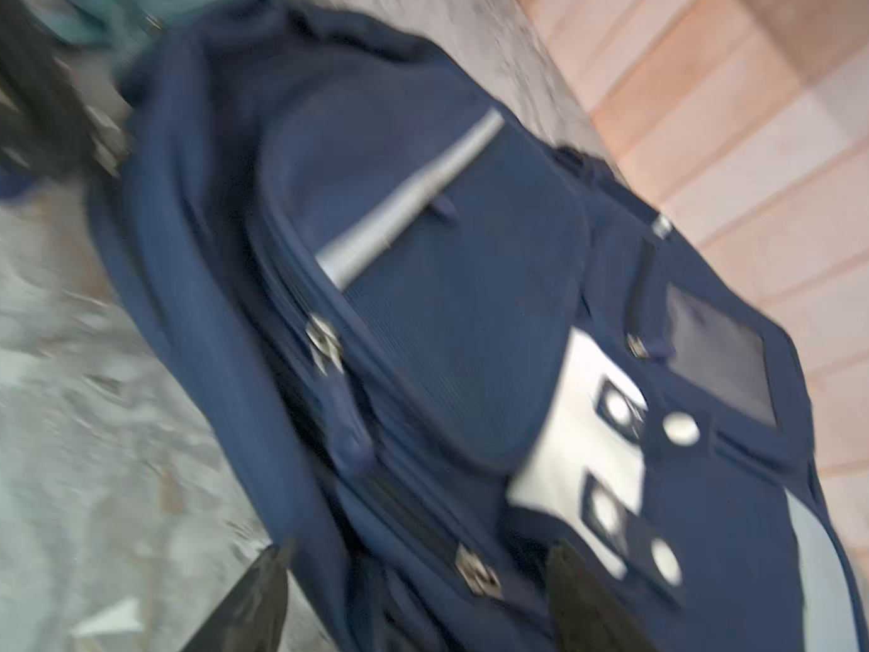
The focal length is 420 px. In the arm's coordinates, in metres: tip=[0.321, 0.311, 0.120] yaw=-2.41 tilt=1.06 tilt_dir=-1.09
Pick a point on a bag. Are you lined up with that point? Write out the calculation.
Bag: pixel (484, 380)
Going straight down, the gripper lands at: (350, 573)
Error right in the picture ~ 0.047 m
Error up in the picture ~ 0.063 m
Picture right, in the arm's axes = (cos(yaw), sin(yaw)) = (cos(-2.41), sin(-2.41)) = (-0.744, -0.668)
Picture up, in the arm's axes = (-sin(yaw), cos(yaw)) = (0.668, -0.744)
Move = error right * picture right + error up * picture up = 0.047 * (-0.744, -0.668) + 0.063 * (0.668, -0.744) = (0.007, -0.078) m
Target = tip + move = (0.321, 0.311) + (0.007, -0.078) = (0.328, 0.233) m
Distance to move = sqrt(0.007**2 + (-0.078)**2) = 0.078 m
Lined up (within 0.02 m)? 0.078 >= 0.02, so no
